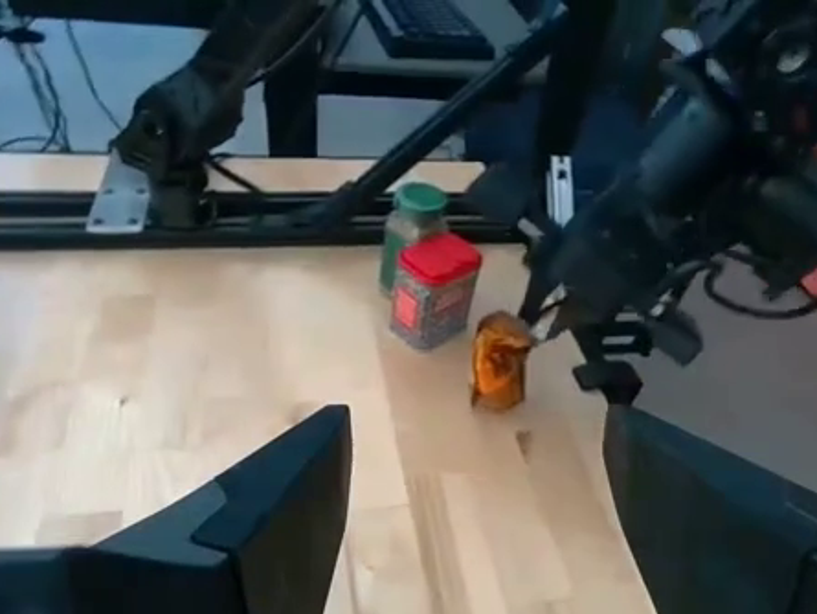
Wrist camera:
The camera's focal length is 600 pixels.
**If the gripper ignored the item closer to the image's top edge, which of the brown-orange sachet seen at (x=502, y=359) or the green-lidded jar would it pick?**
The brown-orange sachet.

**If the photo is rotated 90 degrees clockwise, which ends up farther left: the brown-orange sachet seen at (x=502, y=359) or the green-lidded jar?**
The brown-orange sachet.

